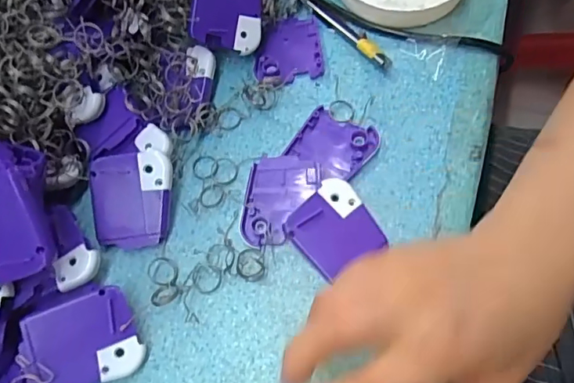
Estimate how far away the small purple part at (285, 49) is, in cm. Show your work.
Endpoints: (255, 62), (324, 62)
Real size ≈ 5.4 cm
Size in the image = 324 - 255 = 69 px
Focal length ≈ 500 px
Depth = focal length · real size / size in the image = 500 · 5.4 / 69 = 39.1 cm
